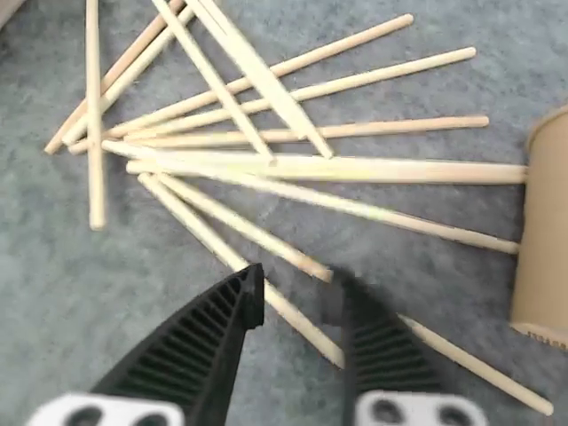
What's the distance to the surface at x=153, y=171 from the camera position? No need to be exact. Tell me briefly.
Answer: 0.18 meters or so.
How far off is the surface at x=528, y=261 from whoever took this picture? No need to be exact. Tell me briefly.
Answer: Close to 0.15 meters.
What's the camera depth reading for the surface at x=349, y=106? No need to be exact. Tell me briefly.
Answer: About 0.20 meters from the camera.
Say the depth of the surface at x=64, y=201. No need to be exact. Tell me briefly.
Answer: Around 0.17 meters.
which is nearer, the surface at x=354, y=130 or the surface at x=424, y=21
Tell me briefly.
Answer: That would be the surface at x=354, y=130.
